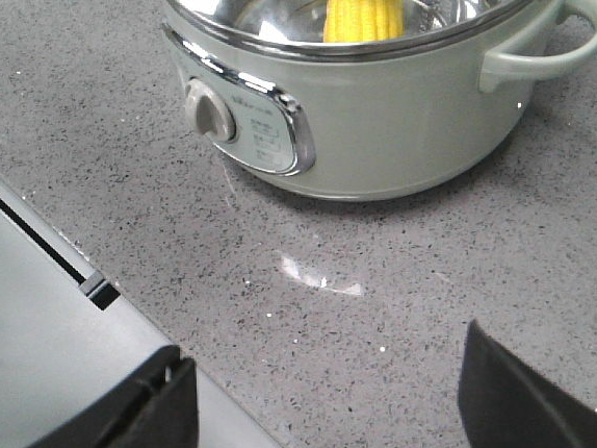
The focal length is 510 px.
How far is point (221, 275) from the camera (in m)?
0.341
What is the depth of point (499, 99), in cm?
29.0
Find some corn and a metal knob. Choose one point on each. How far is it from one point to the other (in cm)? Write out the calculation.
Corn: at (354, 20), depth ≈ 32.3 cm
Metal knob: at (206, 109), depth ≈ 29.4 cm
Difference across the image ≈ 10.7 cm
Depth difference = 32.3 − 29.4 = 2.9 cm
Distance = √(difference across the image² + depth difference²) = √(10.7² + 2.9²) = 11.1 cm
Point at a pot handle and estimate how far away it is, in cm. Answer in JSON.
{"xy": [501, 65], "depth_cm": 25.2}
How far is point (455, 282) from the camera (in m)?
0.324
